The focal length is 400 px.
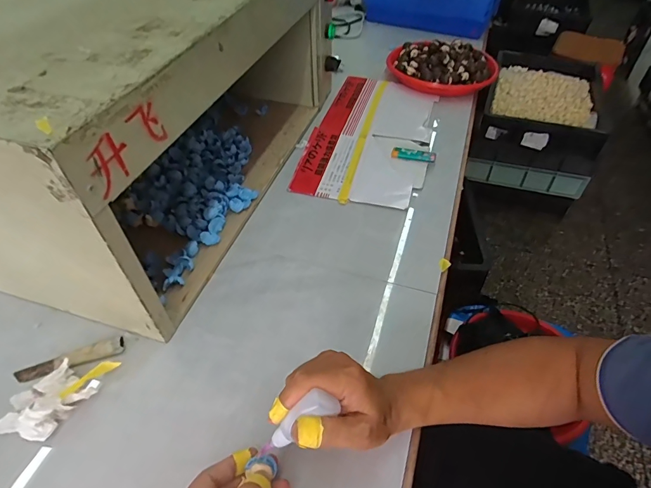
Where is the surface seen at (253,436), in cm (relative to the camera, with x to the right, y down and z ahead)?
(-7.3, 19.7, 41.3)

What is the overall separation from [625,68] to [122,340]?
255.5 cm

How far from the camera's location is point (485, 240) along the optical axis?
156.1cm

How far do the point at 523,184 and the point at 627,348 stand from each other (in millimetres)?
1287

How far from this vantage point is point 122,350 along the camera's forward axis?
0.487 metres

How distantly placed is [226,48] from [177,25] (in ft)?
0.182

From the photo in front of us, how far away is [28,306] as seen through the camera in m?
0.535

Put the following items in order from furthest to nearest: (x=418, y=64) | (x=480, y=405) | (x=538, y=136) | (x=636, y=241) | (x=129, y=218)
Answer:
(x=636, y=241)
(x=538, y=136)
(x=418, y=64)
(x=129, y=218)
(x=480, y=405)

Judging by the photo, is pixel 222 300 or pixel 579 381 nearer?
pixel 579 381

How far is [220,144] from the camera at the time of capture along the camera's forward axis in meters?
0.715

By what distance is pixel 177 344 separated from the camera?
0.495 m

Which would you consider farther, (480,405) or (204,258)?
(204,258)

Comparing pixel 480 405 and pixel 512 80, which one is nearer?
pixel 480 405

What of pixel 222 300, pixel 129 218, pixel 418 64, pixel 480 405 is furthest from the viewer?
pixel 418 64

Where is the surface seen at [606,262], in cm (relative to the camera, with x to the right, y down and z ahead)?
(104.0, 6.7, 145.6)

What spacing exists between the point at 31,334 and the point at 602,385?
25.63 inches

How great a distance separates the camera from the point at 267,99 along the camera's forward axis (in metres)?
0.839

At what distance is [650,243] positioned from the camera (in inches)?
58.44

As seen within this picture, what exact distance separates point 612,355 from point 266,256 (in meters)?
0.435

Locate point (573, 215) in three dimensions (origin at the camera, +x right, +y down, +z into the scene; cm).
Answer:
(96.5, -11.0, 153.4)

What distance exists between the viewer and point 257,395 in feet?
1.458

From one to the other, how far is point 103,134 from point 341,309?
33.0 centimetres

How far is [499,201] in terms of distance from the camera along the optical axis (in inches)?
62.07
